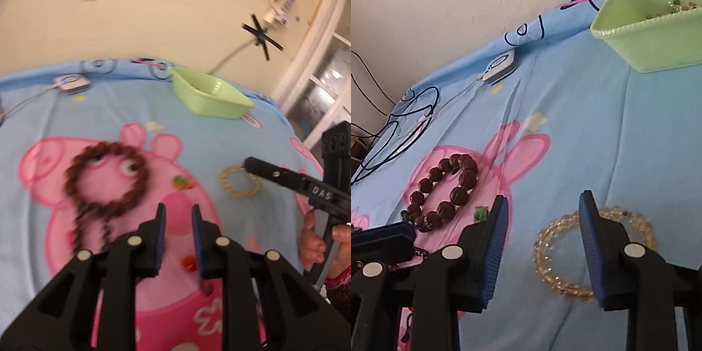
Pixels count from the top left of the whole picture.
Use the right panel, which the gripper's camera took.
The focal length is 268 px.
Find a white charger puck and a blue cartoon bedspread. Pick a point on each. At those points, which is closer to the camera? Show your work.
White charger puck: at (499, 68), depth ≈ 41.8 cm
Blue cartoon bedspread: at (692, 143), depth ≈ 14.7 cm
Compare the depths: 14.7 < 41.8
Closer to the camera: blue cartoon bedspread
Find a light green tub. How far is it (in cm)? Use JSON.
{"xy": [692, 22], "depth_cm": 15.9}
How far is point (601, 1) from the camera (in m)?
0.334
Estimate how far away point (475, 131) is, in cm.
32.3
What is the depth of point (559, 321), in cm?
11.2
